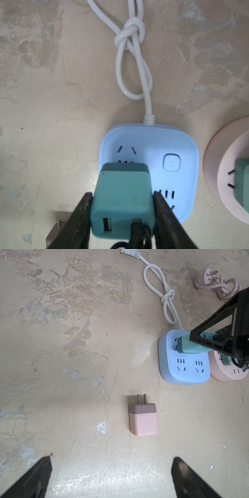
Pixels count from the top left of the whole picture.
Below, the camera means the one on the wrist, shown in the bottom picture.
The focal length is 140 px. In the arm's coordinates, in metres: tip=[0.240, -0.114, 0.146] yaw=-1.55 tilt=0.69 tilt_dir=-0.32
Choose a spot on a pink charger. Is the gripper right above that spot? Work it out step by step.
Pink charger: pixel (143, 421)
Where the gripper would land: (87, 418)
Gap right in the picture: about 0.085 m
Gap up in the picture: about -0.005 m
Picture right, in the arm's axes = (cos(yaw), sin(yaw)) = (cos(-1.55), sin(-1.55)) = (0.021, -1.000)
Picture up, in the arm's axes = (-sin(yaw), cos(yaw)) = (1.000, 0.021)
Move = gap right * picture right + gap up * picture up = 0.085 * (0.021, -1.000) + (-0.005) * (1.000, 0.021) = (-0.003, -0.085) m
New position = tip + move = (0.240, -0.114) + (-0.003, -0.085) = (0.237, -0.199) m
Distance to move = sqrt((-0.003)^2 + (-0.085)^2) = 0.085 m
Lined up (within 0.02 m)? 0.085 >= 0.02, so no
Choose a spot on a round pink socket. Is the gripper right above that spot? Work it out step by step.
Round pink socket: pixel (230, 376)
Where the gripper would land: (87, 418)
Gap right in the picture: about 0.288 m
Gap up in the picture: about 0.069 m
Picture right, in the arm's axes = (cos(yaw), sin(yaw)) = (cos(-1.55), sin(-1.55)) = (0.021, -1.000)
Picture up, in the arm's axes = (-sin(yaw), cos(yaw)) = (1.000, 0.021)
Move = gap right * picture right + gap up * picture up = 0.288 * (0.021, -1.000) + 0.069 * (1.000, 0.021) = (0.075, -0.287) m
New position = tip + move = (0.240, -0.114) + (0.075, -0.287) = (0.315, -0.401) m
Distance to move = sqrt(0.075^2 + (-0.287)^2) = 0.297 m
Lined up (within 0.02 m)? 0.297 >= 0.02, so no
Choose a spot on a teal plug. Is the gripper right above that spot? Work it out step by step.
Teal plug: pixel (187, 346)
Where the gripper would land: (87, 418)
Gap right in the picture: about 0.154 m
Gap up in the picture: about 0.109 m
Picture right, in the arm's axes = (cos(yaw), sin(yaw)) = (cos(-1.55), sin(-1.55)) = (0.021, -1.000)
Picture up, in the arm's axes = (-sin(yaw), cos(yaw)) = (1.000, 0.021)
Move = gap right * picture right + gap up * picture up = 0.154 * (0.021, -1.000) + 0.109 * (1.000, 0.021) = (0.112, -0.152) m
New position = tip + move = (0.240, -0.114) + (0.112, -0.152) = (0.352, -0.266) m
Distance to move = sqrt(0.112^2 + (-0.152)^2) = 0.189 m
Lined up (within 0.02 m)? 0.189 >= 0.02, so no
